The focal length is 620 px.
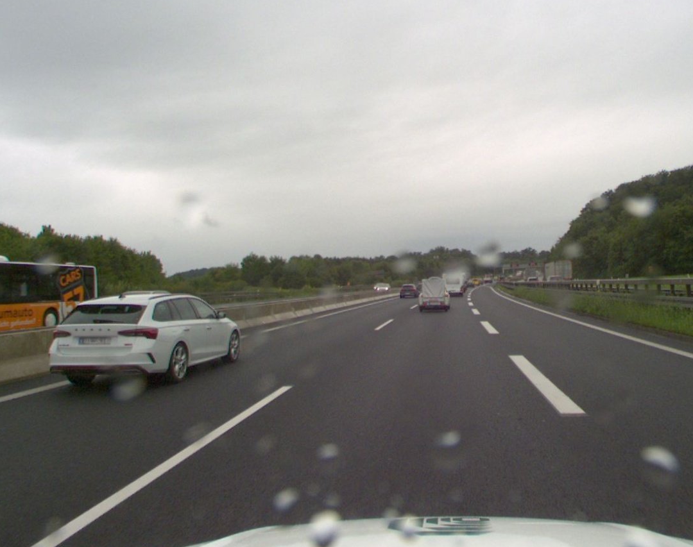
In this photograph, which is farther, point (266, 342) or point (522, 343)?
point (266, 342)

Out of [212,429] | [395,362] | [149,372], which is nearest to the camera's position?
[212,429]

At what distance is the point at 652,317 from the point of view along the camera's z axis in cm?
1869

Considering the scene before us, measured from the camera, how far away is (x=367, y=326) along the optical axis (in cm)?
2312

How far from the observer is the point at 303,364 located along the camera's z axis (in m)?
12.6

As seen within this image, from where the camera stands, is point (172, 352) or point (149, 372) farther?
point (172, 352)

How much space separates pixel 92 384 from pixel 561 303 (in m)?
30.2

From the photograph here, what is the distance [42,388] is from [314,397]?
3.77m

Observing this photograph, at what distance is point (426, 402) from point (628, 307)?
1643 centimetres

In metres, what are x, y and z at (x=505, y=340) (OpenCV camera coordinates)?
(4.17, 1.74, 15.64)

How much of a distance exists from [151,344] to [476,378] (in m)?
4.96

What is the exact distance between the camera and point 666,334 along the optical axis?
16870 mm

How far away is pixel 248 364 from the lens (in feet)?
41.7

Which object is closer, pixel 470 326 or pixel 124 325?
pixel 124 325

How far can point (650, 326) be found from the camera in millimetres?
18601

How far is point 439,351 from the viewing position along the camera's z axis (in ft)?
46.5

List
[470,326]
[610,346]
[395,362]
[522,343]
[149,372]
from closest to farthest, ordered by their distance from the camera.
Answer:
[149,372] < [395,362] < [610,346] < [522,343] < [470,326]

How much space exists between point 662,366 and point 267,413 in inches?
278

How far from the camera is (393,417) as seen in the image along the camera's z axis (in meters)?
7.09

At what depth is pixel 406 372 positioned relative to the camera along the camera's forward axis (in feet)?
35.2

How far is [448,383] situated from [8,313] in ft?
66.8

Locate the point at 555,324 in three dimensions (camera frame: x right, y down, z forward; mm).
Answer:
(7687, 1856, 21779)

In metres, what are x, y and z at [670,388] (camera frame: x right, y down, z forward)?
(4.55, 1.61, 8.14)
